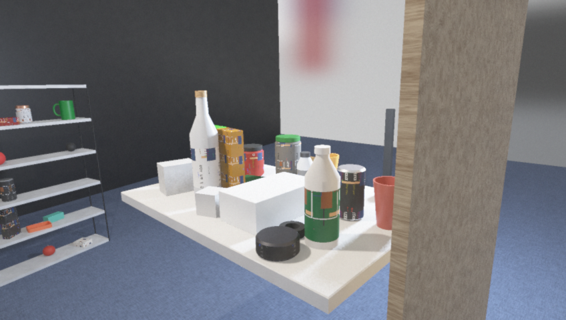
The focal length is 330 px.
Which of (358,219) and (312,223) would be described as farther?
(358,219)

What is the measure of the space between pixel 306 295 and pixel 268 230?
0.158 meters

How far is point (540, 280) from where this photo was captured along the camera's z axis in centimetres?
174.6

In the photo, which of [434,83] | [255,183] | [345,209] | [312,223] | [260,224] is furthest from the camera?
[255,183]

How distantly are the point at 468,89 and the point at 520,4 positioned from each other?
33.0 cm

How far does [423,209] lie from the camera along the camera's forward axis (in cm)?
40.2

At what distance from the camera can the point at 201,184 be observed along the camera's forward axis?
90.2cm

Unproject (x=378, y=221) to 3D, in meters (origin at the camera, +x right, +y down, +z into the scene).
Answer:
(0.211, 0.134, 0.727)

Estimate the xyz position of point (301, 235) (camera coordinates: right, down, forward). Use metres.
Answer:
(0.038, 0.155, 0.685)

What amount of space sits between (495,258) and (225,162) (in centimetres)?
186.0

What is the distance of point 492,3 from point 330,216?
16.92 inches

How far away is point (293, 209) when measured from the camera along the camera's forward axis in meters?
0.778

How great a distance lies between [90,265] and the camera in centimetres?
198.3

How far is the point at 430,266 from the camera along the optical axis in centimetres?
45.5

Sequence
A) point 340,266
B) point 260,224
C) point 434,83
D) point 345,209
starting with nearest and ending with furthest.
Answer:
point 434,83, point 340,266, point 260,224, point 345,209

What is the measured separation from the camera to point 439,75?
37.9 centimetres

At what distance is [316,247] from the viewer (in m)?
0.640

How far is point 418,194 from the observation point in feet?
1.258

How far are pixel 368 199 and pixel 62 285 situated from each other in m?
1.768

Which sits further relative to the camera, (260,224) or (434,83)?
(260,224)

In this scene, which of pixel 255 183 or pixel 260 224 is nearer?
pixel 260 224

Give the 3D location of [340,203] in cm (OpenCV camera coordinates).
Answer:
(13.4, 10.2, 76.9)

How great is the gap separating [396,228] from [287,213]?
399 millimetres
